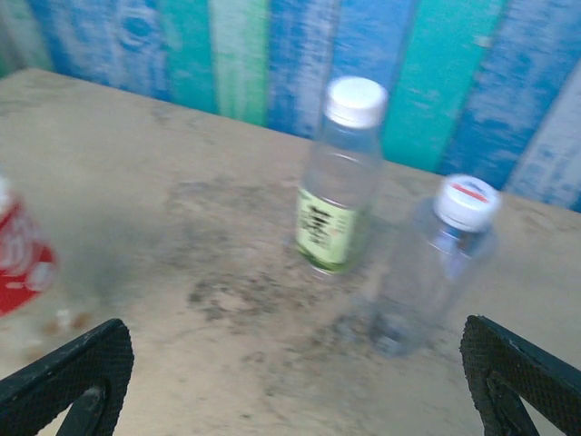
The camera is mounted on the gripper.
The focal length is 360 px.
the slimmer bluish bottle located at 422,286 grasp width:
5 cm.
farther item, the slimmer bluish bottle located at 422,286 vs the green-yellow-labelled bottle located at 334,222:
The green-yellow-labelled bottle.
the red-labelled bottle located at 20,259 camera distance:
22 cm.
